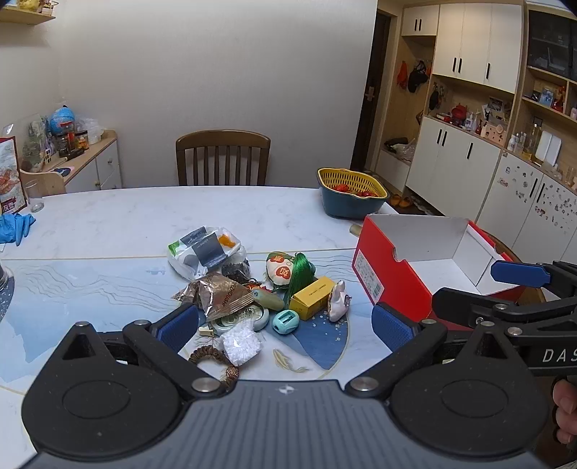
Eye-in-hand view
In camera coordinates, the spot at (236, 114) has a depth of 1226 millimetres.
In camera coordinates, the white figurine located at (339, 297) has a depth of 374 millimetres.
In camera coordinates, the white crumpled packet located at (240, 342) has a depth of 306 millimetres.
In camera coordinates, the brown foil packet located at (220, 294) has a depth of 343 millimetres.
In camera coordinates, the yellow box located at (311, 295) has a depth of 383 millimetres.
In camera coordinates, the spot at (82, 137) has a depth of 863 millimetres.
